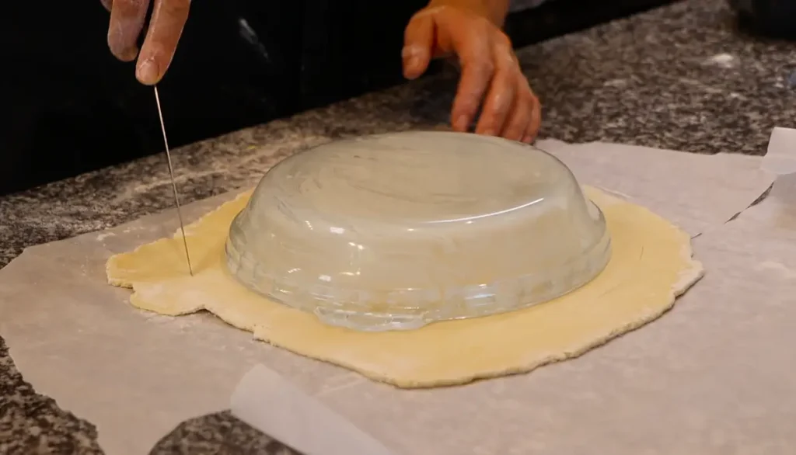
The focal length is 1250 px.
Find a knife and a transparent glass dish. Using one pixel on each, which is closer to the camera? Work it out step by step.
Knife: pixel (172, 181), depth ≈ 90.9 cm
Transparent glass dish: pixel (417, 230), depth ≈ 75.4 cm
Comparison: 75.4 < 90.9
Closer: transparent glass dish
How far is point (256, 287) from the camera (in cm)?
79.1
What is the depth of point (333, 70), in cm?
119.9
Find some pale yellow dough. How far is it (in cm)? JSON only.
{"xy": [441, 343], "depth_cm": 72.8}
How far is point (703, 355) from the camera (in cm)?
71.6
